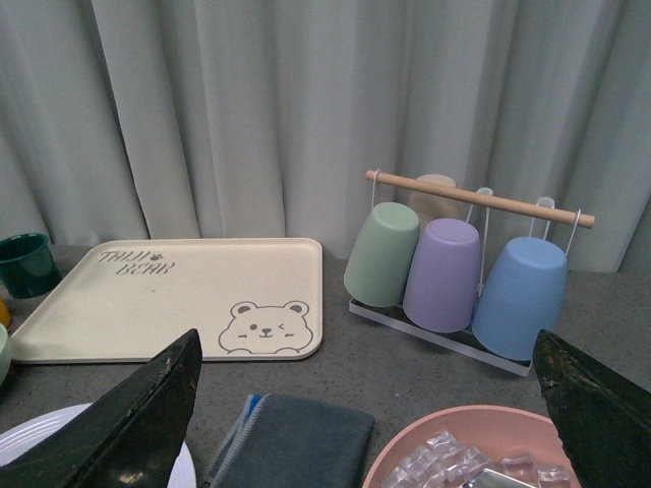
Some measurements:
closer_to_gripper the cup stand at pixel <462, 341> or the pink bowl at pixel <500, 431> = The pink bowl
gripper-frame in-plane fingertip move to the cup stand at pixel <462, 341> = Right 15.0 cm and down 26.0 cm
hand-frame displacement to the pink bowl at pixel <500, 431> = Right 12.3 cm, down 19.9 cm and forward 11.7 cm
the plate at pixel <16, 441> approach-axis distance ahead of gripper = 14.3 cm
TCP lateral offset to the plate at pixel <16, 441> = Left 27.9 cm
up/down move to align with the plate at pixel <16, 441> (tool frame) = Down 25.2 cm
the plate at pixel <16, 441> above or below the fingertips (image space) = Below
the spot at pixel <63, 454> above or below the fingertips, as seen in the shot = Below
